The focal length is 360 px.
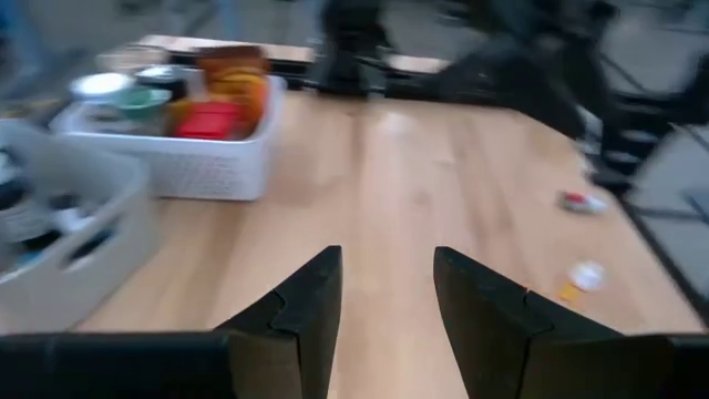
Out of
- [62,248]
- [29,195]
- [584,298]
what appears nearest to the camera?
[62,248]

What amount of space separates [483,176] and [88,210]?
45.8 cm

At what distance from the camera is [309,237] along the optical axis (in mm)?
370

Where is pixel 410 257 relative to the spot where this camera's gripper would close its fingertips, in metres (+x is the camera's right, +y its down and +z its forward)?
(0.043, 0.036, 0.253)

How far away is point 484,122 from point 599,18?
0.28m

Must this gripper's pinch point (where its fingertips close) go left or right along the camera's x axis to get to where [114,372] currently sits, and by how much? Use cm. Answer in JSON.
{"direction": "left", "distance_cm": 3.4}

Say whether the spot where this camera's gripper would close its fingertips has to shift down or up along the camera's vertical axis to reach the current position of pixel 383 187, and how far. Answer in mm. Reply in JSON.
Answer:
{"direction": "up", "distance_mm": 37}

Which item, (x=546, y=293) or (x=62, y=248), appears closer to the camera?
(x=62, y=248)

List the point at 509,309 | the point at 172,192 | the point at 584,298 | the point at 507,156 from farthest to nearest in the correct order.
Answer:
the point at 507,156 > the point at 172,192 > the point at 584,298 > the point at 509,309

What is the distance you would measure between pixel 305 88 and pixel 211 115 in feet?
0.84

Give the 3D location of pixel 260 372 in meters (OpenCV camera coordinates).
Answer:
(-0.012, 0.021, 0.044)

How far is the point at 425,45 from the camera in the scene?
2989 millimetres

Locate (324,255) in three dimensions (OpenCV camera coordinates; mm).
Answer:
(-9, 15, 100)

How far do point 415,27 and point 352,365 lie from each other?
353.3 cm

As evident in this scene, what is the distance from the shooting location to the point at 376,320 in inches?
12.22

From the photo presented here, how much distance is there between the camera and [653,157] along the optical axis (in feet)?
2.13

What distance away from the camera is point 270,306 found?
0.07m

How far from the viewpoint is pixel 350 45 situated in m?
0.55

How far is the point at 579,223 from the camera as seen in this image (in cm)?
41.9

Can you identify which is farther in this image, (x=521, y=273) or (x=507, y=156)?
(x=507, y=156)

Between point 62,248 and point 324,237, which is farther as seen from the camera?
point 324,237

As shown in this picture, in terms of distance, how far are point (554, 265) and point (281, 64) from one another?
518mm

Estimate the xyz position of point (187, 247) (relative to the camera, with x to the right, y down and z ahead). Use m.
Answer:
(-0.165, 0.044, 0.348)

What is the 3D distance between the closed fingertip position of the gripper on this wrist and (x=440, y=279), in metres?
0.02

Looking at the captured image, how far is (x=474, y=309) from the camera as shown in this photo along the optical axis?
7.7 centimetres

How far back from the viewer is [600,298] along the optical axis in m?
0.34

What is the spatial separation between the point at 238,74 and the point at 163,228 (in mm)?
190
